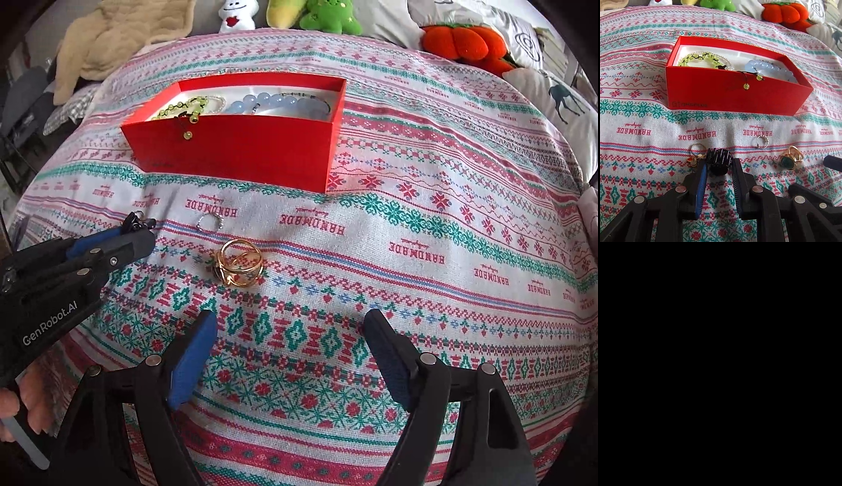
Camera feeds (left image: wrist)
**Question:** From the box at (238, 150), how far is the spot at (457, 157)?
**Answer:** roughly 20.6 cm

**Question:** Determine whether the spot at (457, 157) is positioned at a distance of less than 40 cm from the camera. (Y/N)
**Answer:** Y

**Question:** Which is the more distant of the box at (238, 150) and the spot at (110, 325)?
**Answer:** The box at (238, 150) is the farther one.

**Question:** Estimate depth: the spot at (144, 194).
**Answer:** 17.0 cm from the camera.

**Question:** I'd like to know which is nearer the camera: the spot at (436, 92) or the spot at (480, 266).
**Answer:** The spot at (480, 266) sits closer.

